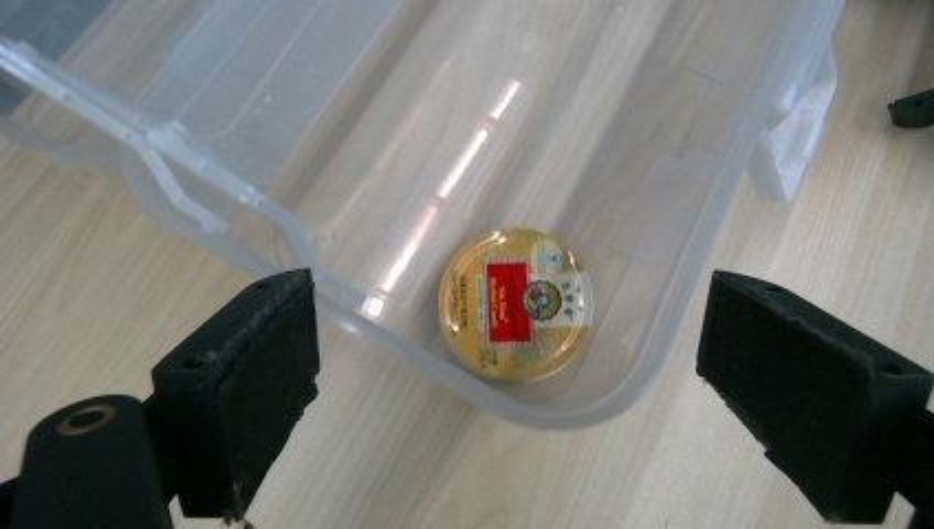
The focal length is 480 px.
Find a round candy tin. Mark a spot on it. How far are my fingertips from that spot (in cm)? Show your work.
Where the fingertips would meet: at (507, 296), depth ≈ 11.4 cm
Round candy tin: at (516, 292), depth ≈ 21.4 cm
Ahead = object depth − fingertip depth = 21.4 − 11.4 = 10.0 cm
Right of the fingertips ≈ 1.2 cm
Down from the fingertips ≈ 0.5 cm
Distance = √(ahead² + right² + down²) = √(10.0² + 1.2² + 0.5²) = 10.1 cm
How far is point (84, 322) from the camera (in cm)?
25.3
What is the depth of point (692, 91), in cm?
27.4
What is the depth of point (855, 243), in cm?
24.3
